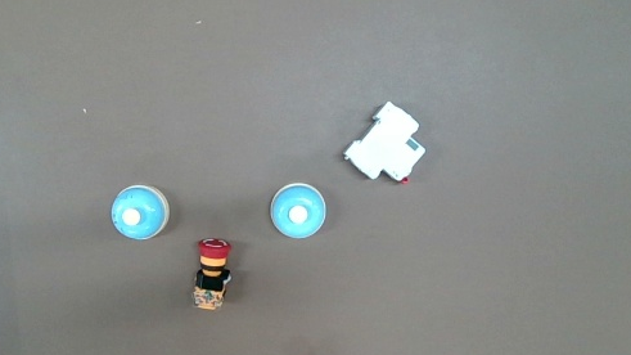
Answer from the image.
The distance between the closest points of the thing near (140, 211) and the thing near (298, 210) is 12.0 cm.
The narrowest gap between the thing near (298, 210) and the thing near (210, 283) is 5.6 cm.
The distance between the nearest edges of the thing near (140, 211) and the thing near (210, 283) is 4.3 cm.
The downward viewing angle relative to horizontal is 86 deg.
